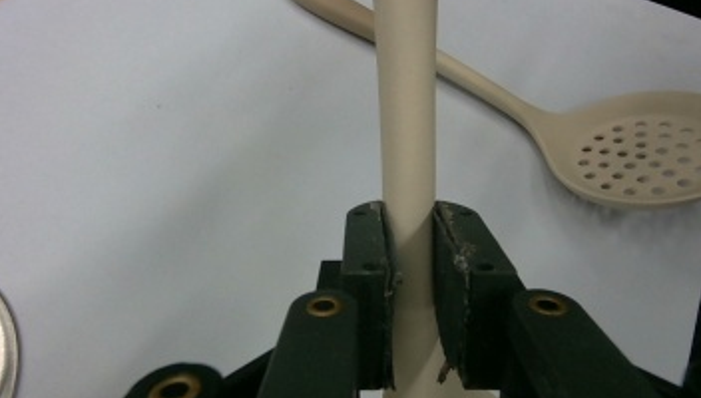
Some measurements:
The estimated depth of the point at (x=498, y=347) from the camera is 2.8 inches.
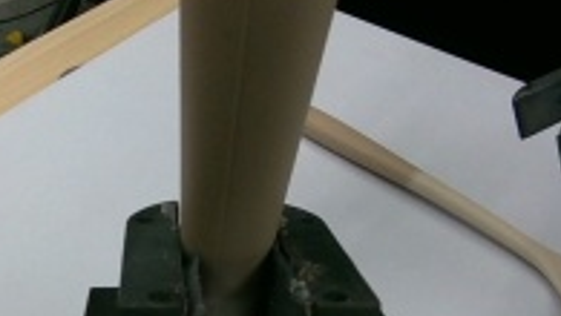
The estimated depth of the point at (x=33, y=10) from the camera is 71.6 inches.
